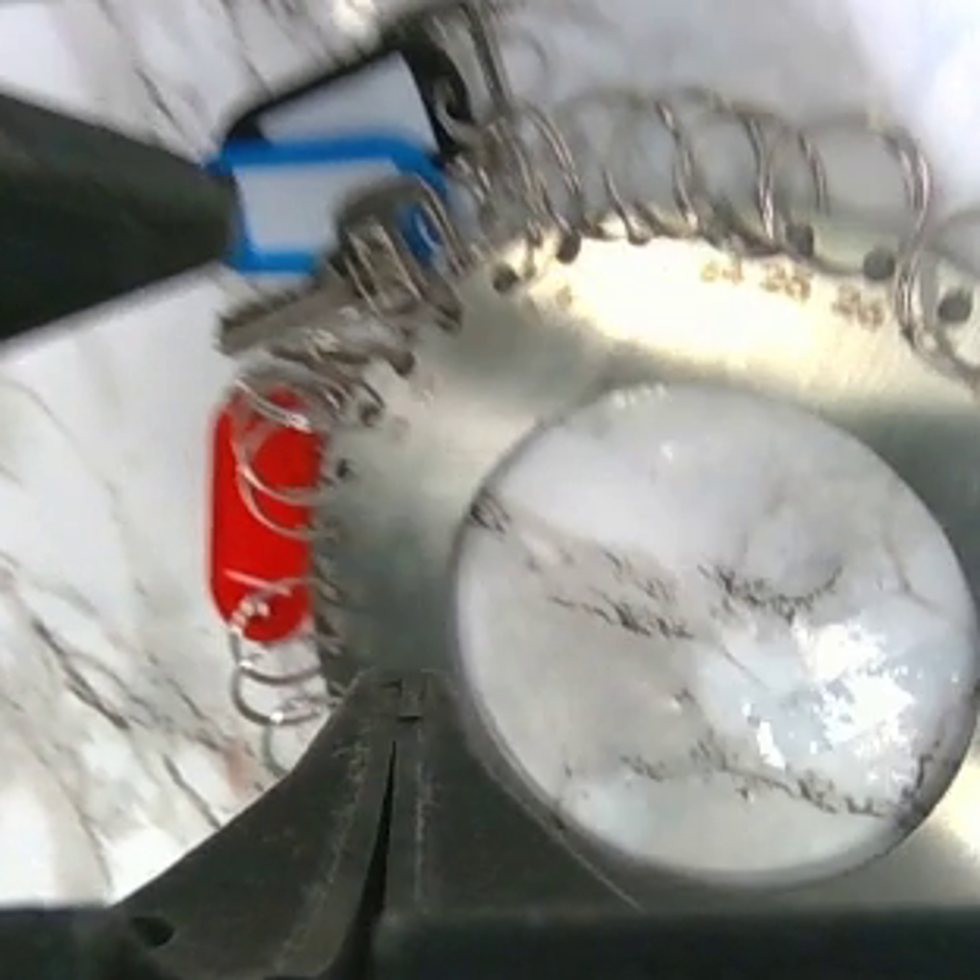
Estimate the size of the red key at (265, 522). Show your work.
Physical span ≈ 4.3 cm
Endpoints: (265, 419), (265, 642)
Span in pixels = 642 - 419 = 223 px
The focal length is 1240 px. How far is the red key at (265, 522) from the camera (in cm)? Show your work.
Distance = focal length * physical span / span in pixels = 1240 * 4.3 / 223 = 23.9 cm
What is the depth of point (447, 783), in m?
0.10
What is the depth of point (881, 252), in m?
0.17
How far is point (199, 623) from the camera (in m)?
0.24
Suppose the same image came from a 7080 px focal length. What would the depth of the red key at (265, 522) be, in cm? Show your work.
Distance = focal length * physical span / span in pixels = 7080 * 4.3 / 223 = 136.5 cm
